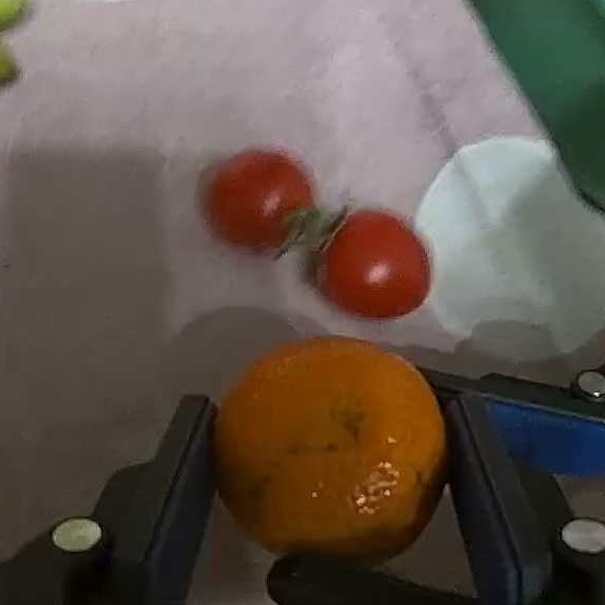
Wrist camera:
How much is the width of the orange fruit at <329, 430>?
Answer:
1.5 inches
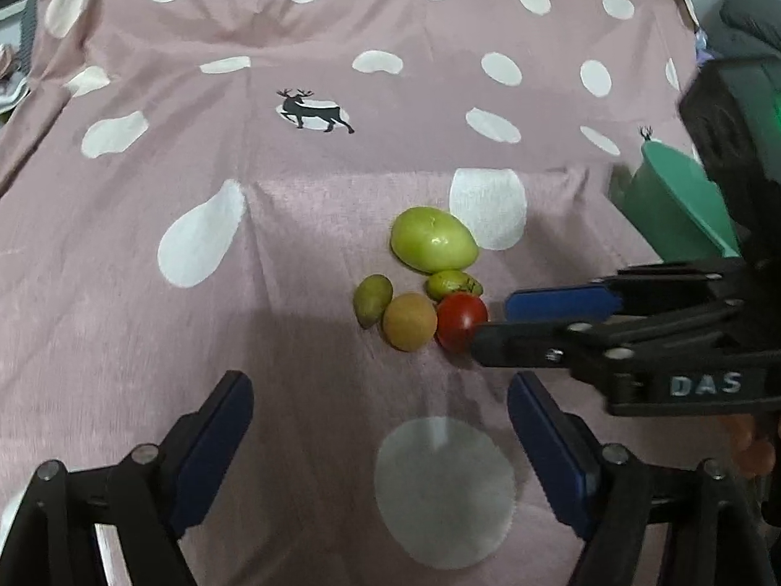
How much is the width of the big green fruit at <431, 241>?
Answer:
1.4 inches
